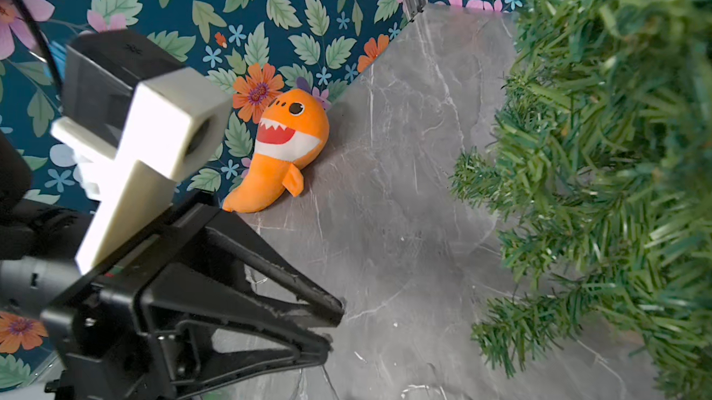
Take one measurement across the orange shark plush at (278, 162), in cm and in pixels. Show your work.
Real span ≈ 18.8 cm
Edge pixels: (257, 211), (309, 94)
Apparent span = √((309 - 257)² + (211 - 94)²) = 128 px
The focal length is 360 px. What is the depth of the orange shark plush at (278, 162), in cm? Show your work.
Depth = focal length × real span / apparent span = 360 × 18.8 / 128 = 52.9 cm
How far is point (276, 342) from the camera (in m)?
0.17
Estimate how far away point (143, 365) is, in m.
0.16
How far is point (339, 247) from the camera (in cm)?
49.6
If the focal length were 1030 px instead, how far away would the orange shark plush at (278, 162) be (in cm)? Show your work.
Depth = focal length × real span / apparent span = 1030 × 18.8 / 128 = 151.3 cm
